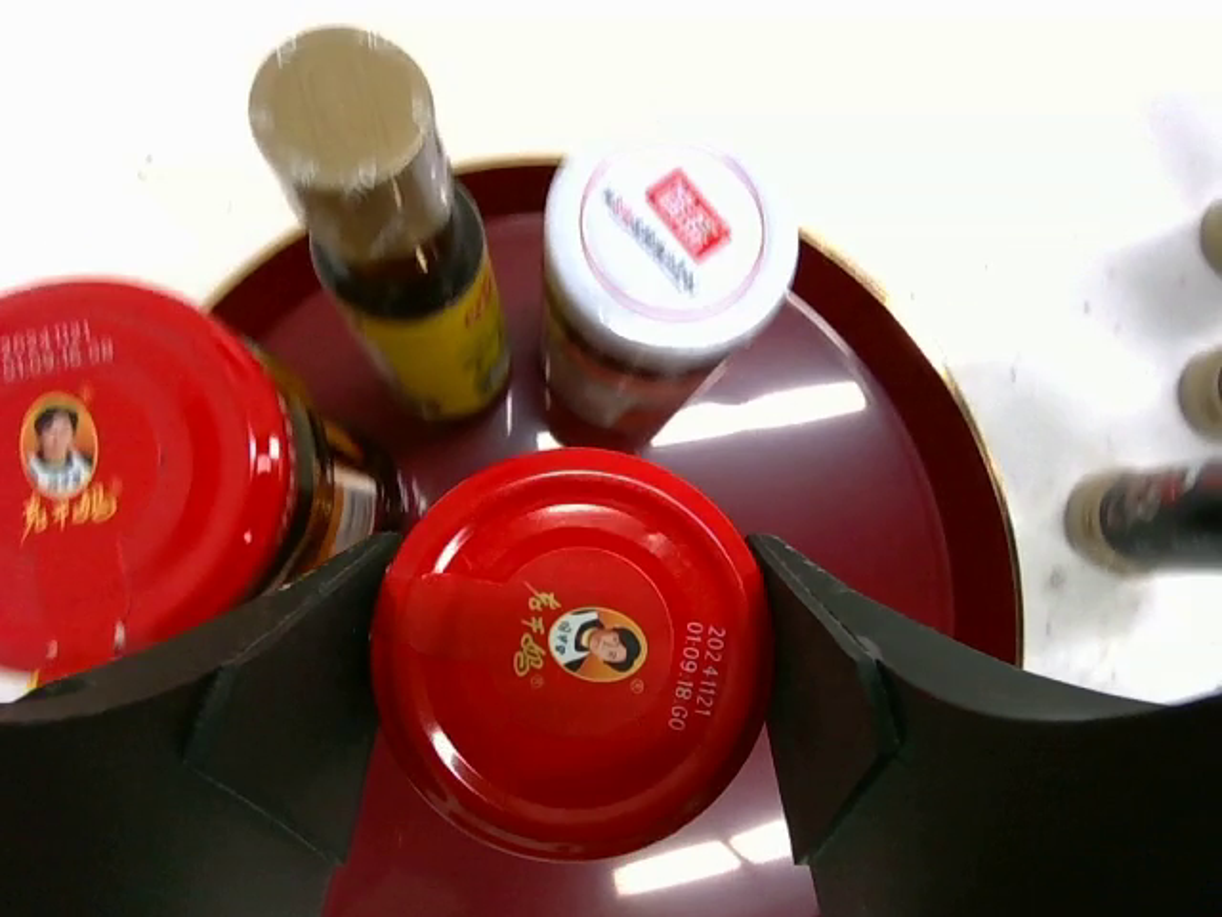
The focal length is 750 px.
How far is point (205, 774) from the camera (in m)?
0.08
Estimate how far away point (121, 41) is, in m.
0.27
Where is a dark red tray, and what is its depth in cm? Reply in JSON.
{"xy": [898, 478], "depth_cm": 27.4}
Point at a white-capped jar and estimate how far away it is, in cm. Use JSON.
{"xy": [669, 232], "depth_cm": 17.6}
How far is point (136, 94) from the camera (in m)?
0.27
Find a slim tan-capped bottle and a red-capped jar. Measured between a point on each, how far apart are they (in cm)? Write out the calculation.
Slim tan-capped bottle: at (363, 172), depth ≈ 11.3 cm
Red-capped jar: at (573, 574), depth ≈ 12.0 cm
Offset in the image plane ≈ 7.0 cm
Depth offset = 12.0 - 11.3 = 0.7 cm
Distance = √(offset in the image plane² + depth offset²) = √(7.0² + 0.7²) = 7.0 cm
